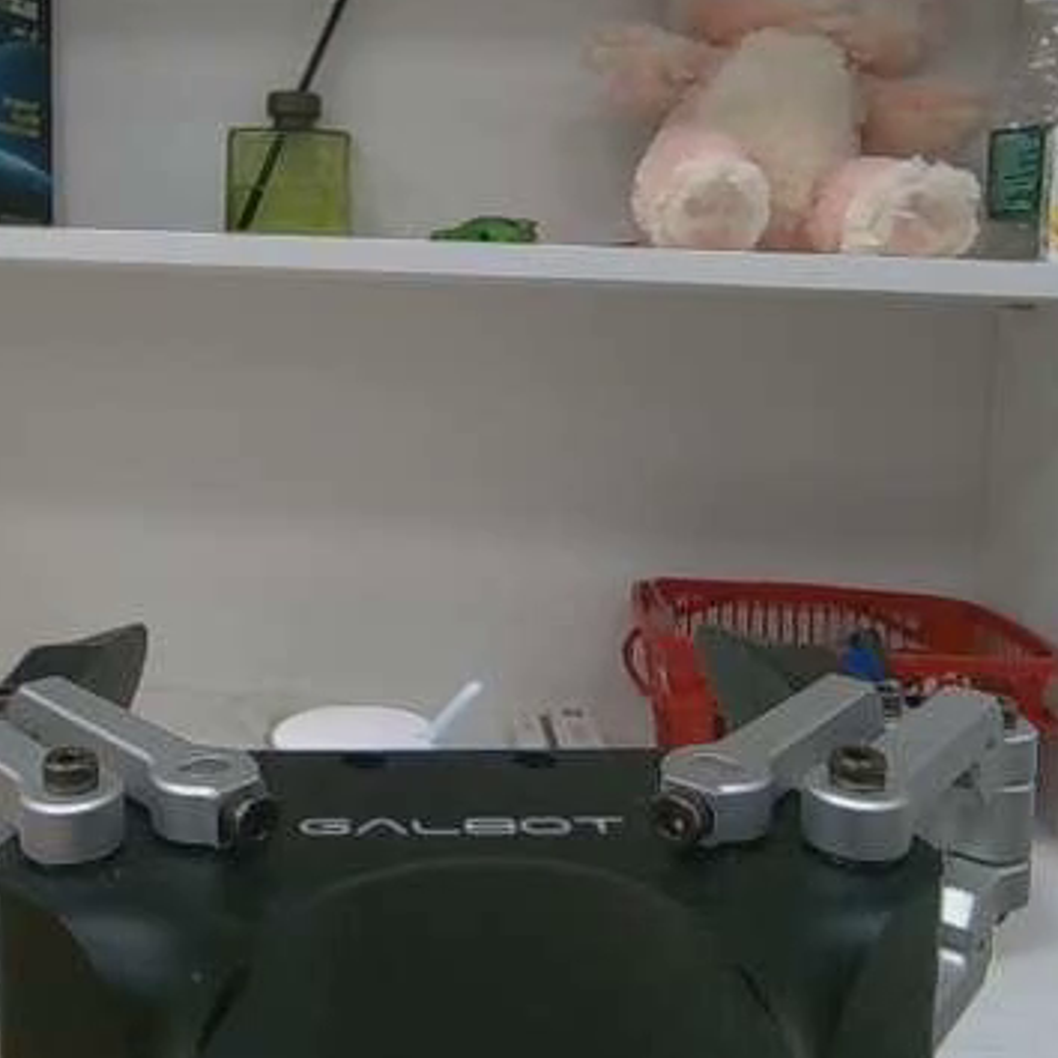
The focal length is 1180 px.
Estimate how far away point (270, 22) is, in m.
0.890
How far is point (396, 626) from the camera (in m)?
0.904
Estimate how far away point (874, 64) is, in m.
0.770
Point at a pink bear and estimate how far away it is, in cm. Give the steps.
Pixel: (799, 135)
Edges: (589, 59), (912, 70)
Span in the image = √((912 - 589)² + (70 - 59)²) = 323 px
Actual span ≈ 21.6 cm
Depth = focal length · actual span / span in the image = 1180 · 21.6 / 323 = 78.9 cm
